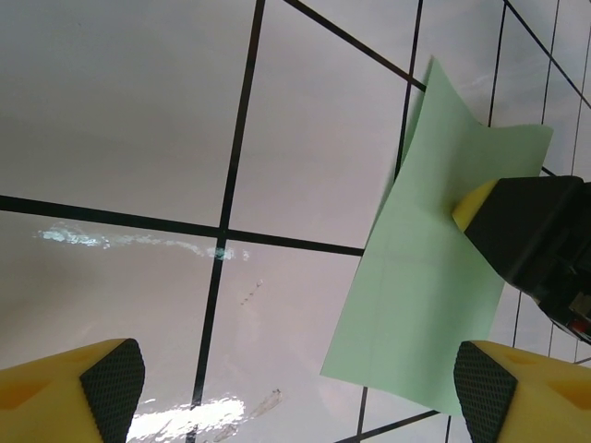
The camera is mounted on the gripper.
The pale green paper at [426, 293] lies ahead of the gripper tips, along the gripper axis, by twelve centimetres.
The lateral offset of the pale green paper from the gripper fingertips is eight centimetres right.
